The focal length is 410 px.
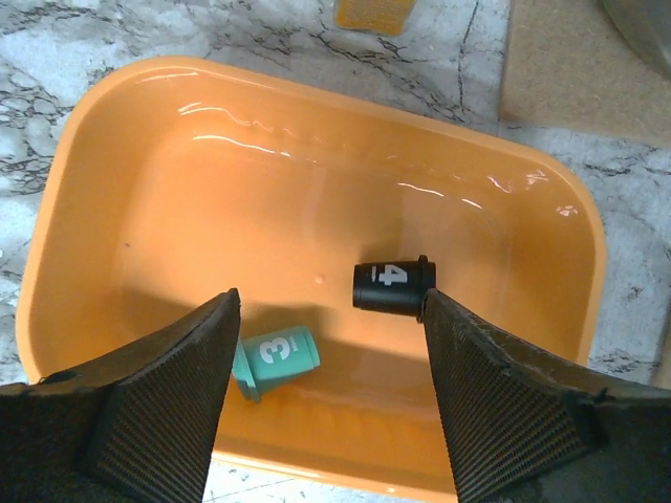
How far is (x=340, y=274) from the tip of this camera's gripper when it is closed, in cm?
9.1

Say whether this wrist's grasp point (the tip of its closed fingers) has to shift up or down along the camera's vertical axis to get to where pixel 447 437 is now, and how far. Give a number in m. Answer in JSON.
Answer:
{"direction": "down", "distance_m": 0.035}

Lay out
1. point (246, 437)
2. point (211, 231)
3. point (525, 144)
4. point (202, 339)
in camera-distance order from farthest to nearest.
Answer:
point (525, 144) → point (211, 231) → point (246, 437) → point (202, 339)

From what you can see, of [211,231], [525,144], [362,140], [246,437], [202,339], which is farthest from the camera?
[525,144]

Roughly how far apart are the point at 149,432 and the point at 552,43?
0.287m

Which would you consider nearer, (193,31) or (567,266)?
(567,266)

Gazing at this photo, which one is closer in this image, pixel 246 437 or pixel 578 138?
pixel 246 437

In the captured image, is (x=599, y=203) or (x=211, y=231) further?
(x=599, y=203)

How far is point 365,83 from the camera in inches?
9.65

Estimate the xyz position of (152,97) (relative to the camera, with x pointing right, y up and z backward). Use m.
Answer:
(-0.084, 0.071, -0.186)

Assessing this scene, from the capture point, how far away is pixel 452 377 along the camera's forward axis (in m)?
0.110

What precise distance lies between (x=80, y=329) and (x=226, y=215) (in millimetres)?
92

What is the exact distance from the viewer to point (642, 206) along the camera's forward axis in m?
0.259

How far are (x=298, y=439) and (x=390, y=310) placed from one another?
0.078m

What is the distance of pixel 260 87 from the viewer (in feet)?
0.572

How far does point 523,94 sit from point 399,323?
6.17 inches

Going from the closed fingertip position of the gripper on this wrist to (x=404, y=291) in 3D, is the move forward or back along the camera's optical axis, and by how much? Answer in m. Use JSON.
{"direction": "forward", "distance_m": 0.064}

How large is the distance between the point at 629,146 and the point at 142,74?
0.923 ft

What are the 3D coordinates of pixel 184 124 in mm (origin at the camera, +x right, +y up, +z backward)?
(-82, 69, -219)

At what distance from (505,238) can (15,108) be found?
290 mm

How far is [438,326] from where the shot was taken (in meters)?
0.125

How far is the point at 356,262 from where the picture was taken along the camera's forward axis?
24.0 centimetres

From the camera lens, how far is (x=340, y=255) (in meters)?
0.239

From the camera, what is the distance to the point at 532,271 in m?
0.228

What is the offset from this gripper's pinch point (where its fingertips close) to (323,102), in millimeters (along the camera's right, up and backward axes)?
(0, 83, -27)

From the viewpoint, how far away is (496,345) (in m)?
0.092

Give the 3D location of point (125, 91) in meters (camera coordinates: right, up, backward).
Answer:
(-0.091, 0.069, -0.175)
